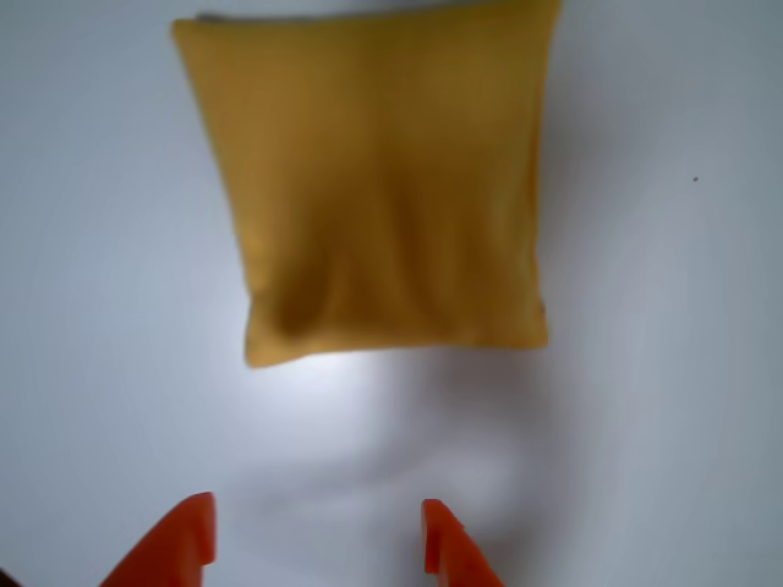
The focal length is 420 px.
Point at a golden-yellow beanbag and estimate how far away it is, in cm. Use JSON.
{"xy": [373, 137], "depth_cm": 12.5}
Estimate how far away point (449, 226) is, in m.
0.13
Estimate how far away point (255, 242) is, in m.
0.13
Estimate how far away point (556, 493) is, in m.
0.19
